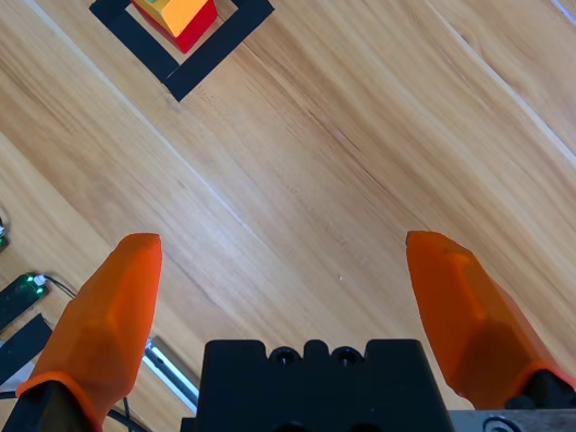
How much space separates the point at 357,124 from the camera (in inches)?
13.11

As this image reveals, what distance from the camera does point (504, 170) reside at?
1.101ft

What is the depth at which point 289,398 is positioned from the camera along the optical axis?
72 mm

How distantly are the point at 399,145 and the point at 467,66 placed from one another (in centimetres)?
7.8

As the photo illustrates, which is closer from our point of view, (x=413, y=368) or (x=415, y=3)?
(x=413, y=368)

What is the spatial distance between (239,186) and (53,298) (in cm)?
17.7

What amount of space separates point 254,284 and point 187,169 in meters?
0.105

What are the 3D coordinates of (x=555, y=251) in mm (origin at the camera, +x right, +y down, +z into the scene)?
(208, 28, 339)

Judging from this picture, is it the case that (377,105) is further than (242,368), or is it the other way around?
(377,105)

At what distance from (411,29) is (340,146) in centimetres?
10.3

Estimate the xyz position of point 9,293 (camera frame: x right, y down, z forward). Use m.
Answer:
(-0.221, 0.061, 0.324)

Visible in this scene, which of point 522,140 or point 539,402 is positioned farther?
point 522,140

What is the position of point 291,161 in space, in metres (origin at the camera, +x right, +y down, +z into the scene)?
(0.002, -0.042, 0.334)

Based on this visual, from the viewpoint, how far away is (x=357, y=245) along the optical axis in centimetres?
33.8

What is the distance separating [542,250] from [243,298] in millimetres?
237

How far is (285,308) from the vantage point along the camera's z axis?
0.340 metres

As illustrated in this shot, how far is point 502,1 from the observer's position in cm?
32.9

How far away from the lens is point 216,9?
12.18 inches

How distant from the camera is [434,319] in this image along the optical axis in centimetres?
12.5

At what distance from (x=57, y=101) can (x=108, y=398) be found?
30.8 cm

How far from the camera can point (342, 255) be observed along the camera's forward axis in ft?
1.109
